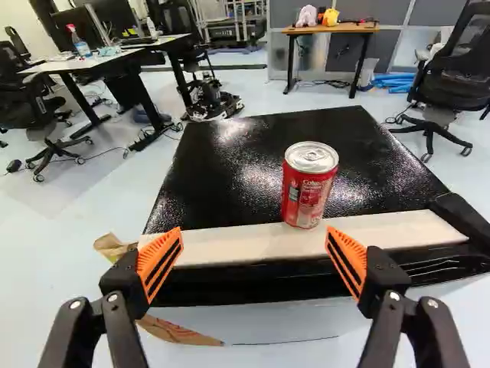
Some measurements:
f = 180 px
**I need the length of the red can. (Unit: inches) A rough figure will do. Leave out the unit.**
4

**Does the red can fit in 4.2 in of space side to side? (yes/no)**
Yes

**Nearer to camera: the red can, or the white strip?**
red can

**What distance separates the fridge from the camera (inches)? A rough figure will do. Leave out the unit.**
13

